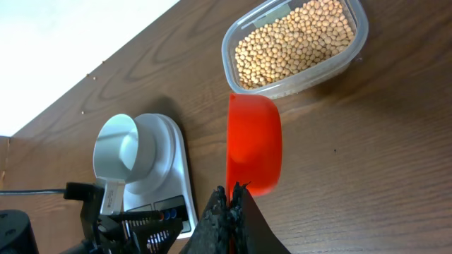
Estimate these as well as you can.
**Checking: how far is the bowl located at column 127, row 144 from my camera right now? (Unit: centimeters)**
I'd say 41.4 centimeters.

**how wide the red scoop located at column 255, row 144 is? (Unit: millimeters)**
roughly 28 millimeters

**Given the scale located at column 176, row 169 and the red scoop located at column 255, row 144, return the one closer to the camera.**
The red scoop is closest.

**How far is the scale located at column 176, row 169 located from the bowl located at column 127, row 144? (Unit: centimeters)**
Looks like 11.6 centimeters.

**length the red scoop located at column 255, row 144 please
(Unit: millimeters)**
53 millimeters or so.

